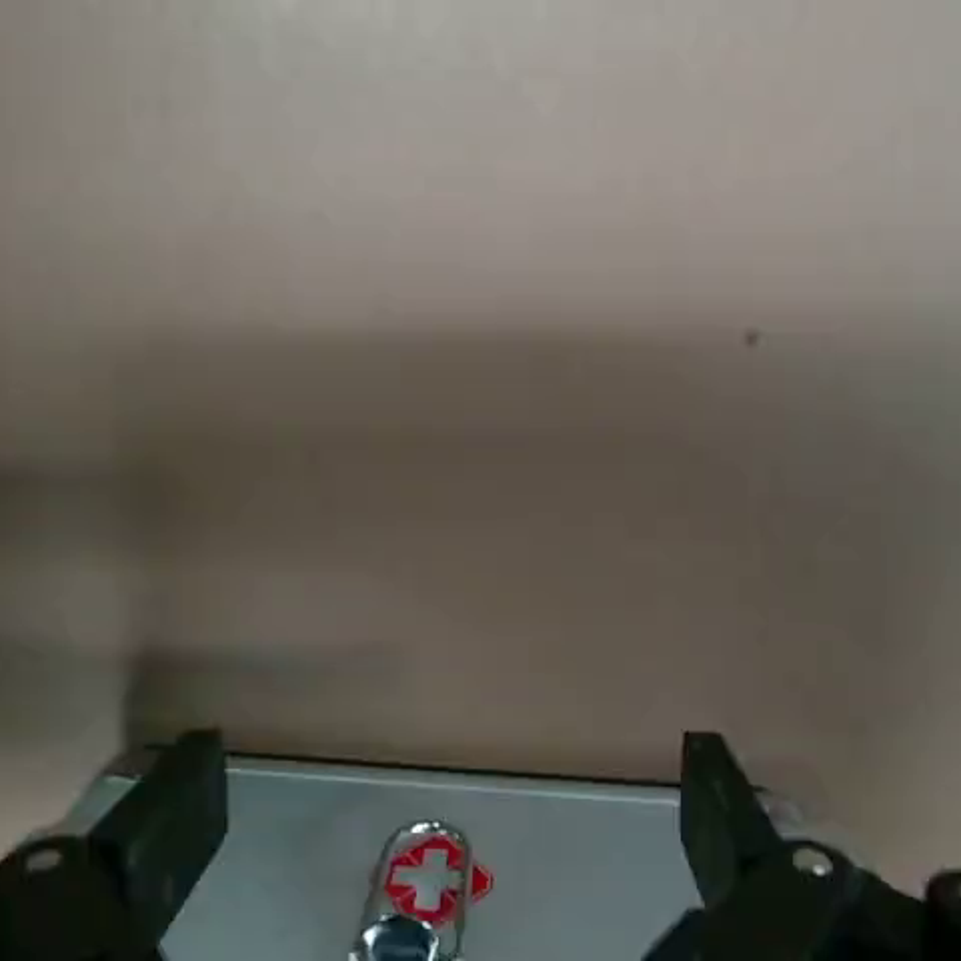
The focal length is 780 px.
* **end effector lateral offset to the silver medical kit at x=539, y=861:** right: 1.9 centimetres
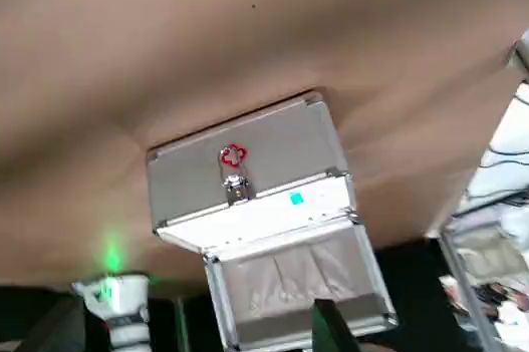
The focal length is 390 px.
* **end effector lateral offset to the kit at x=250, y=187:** right: 3.7 centimetres
